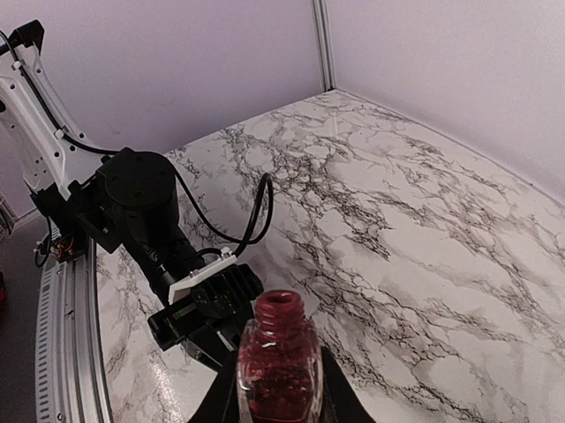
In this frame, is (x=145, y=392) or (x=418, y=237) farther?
(x=418, y=237)

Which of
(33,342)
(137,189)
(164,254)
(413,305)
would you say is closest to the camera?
(137,189)

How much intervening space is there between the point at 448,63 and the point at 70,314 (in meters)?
0.817

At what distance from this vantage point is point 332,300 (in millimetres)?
337

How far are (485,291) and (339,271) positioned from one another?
7.34 inches

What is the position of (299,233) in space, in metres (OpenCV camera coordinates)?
(0.035, 0.034, 0.430)

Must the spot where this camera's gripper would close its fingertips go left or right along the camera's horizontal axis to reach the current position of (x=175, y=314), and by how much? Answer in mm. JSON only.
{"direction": "left", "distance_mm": 81}

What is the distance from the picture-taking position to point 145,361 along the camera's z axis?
1.011 ft

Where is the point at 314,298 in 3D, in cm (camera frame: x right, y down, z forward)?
(4.6, 10.5, 34.4)

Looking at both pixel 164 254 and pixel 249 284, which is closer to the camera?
pixel 249 284

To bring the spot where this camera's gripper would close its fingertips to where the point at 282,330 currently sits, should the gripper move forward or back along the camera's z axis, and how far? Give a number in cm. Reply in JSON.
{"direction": "back", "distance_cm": 2.4}

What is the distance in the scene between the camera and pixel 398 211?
426mm

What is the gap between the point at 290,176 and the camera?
53.8cm

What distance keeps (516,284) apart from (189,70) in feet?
2.584

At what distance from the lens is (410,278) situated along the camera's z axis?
337 mm

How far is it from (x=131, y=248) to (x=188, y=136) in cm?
57.5

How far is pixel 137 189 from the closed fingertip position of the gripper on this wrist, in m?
0.174

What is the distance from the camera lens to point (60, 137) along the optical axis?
251 mm

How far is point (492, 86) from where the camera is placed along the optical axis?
433mm

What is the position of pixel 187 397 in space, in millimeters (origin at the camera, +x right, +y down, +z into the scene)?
(-92, 200, 270)

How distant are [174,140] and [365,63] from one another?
54.7 centimetres

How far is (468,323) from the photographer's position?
27.2 centimetres

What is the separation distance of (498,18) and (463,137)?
26.1cm

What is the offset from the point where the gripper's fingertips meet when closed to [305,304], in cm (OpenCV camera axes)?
(3.5, 5.9, 24.7)

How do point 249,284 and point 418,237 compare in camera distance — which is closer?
point 249,284

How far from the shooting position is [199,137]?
0.796m

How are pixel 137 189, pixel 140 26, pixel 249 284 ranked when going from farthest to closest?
pixel 140 26 > pixel 137 189 > pixel 249 284
